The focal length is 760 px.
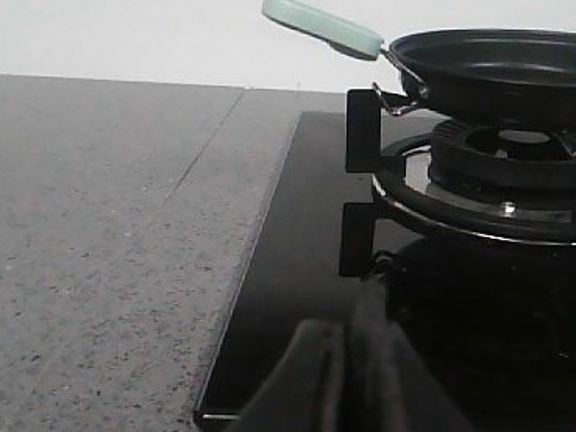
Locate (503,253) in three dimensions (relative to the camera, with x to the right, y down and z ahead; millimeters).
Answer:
(108, 19, 377)

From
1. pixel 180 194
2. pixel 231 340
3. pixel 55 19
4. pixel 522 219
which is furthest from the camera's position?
pixel 55 19

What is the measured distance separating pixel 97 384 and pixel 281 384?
197 millimetres

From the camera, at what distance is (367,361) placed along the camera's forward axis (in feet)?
0.349

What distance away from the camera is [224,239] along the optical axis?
402mm

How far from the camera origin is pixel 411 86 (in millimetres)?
396

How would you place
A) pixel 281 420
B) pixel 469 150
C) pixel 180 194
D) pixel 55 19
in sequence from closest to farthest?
1. pixel 281 420
2. pixel 469 150
3. pixel 180 194
4. pixel 55 19

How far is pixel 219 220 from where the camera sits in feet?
1.394

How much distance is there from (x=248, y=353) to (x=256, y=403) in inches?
7.95

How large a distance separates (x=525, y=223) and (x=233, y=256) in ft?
0.488

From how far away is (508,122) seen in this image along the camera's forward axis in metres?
0.362

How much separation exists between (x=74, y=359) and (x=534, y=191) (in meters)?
0.247

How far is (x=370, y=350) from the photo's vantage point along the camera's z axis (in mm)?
108

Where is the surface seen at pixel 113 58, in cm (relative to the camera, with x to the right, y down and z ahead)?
(-16.2, -14.8, 73.4)

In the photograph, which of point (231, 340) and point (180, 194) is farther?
point (180, 194)

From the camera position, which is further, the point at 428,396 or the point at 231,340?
the point at 231,340

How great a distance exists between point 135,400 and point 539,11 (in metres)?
0.550

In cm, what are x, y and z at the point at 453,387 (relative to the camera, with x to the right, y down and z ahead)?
(5.9, 6.2, 27.2)

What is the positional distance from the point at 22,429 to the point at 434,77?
24.0 cm

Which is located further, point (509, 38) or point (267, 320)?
point (509, 38)

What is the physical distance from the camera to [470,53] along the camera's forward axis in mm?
490

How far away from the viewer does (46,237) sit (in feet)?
1.322

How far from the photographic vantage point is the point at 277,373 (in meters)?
0.105
